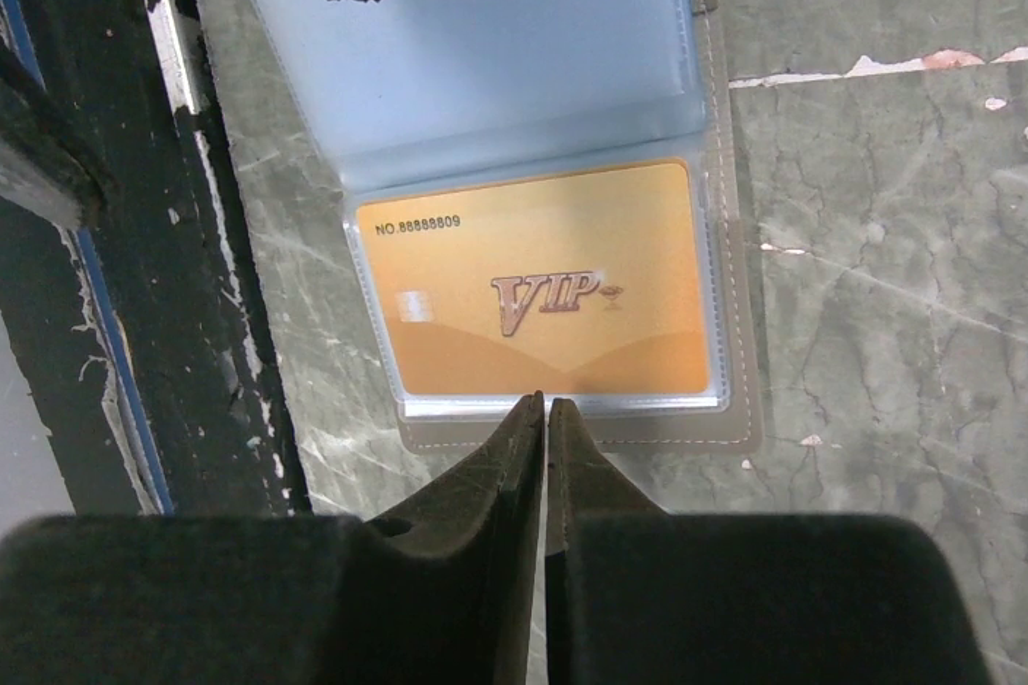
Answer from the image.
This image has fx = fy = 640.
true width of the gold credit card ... 5.3 centimetres.
